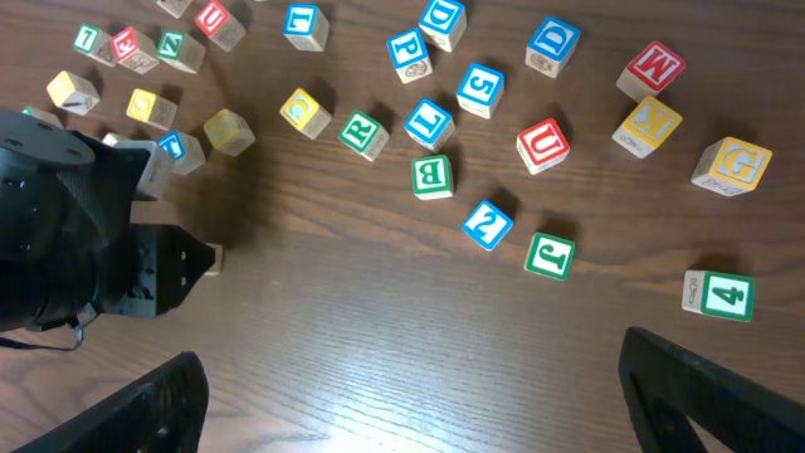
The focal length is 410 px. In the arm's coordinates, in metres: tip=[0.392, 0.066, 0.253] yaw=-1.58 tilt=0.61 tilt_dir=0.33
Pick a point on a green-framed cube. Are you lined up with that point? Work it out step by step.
Green-framed cube: at (549, 262)
Going straight down, the gripper lands at: (470, 309)
Offset right in the picture ≈ 0.062 m
Offset up in the picture ≈ 0.038 m
Picture right, in the arm's axes = (cos(yaw), sin(yaw)) = (cos(-1.58), sin(-1.58)) = (-0.009, -1.000)
Picture up, in the arm's axes = (-sin(yaw), cos(yaw)) = (1.000, -0.009)
Move = offset right * picture right + offset up * picture up = 0.062 * (-0.009, -1.000) + 0.038 * (1.000, -0.009) = (0.037, -0.062) m
Target = tip + move = (0.392, 0.066) + (0.037, -0.062) = (0.429, 0.004) m
Distance to move = sqrt(0.037^2 + (-0.062)^2) = 0.072 m
Lined up (within 0.02 m)? 0.072 >= 0.02, so no
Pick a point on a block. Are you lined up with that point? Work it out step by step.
Block: at (733, 162)
Going straight down, the gripper lands at: (470, 309)
Offset right in the picture ≈ 0.187 m
Offset up in the picture ≈ 0.106 m
Picture right, in the arm's axes = (cos(yaw), sin(yaw)) = (cos(-1.58), sin(-1.58)) = (-0.009, -1.000)
Picture up, in the arm's axes = (-sin(yaw), cos(yaw)) = (1.000, -0.009)
Move = offset right * picture right + offset up * picture up = 0.187 * (-0.009, -1.000) + 0.106 * (1.000, -0.009) = (0.104, -0.188) m
Target = tip + move = (0.392, 0.066) + (0.104, -0.188) = (0.496, -0.122) m
Distance to move = sqrt(0.104^2 + (-0.188)^2) = 0.215 m
Lined up (within 0.02 m)? 0.215 >= 0.02, so no
